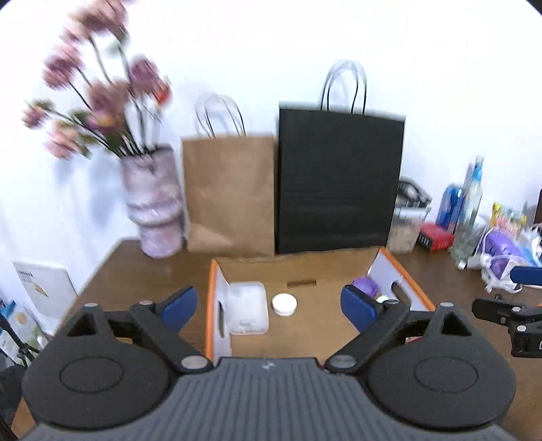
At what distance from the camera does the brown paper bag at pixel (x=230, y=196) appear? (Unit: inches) 21.0 inches
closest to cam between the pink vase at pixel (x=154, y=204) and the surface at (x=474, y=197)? the pink vase at pixel (x=154, y=204)
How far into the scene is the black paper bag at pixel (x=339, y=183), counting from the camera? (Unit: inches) 19.0 inches
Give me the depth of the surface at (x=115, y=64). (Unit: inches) 16.8 inches
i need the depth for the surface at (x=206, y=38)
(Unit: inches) 16.8 inches
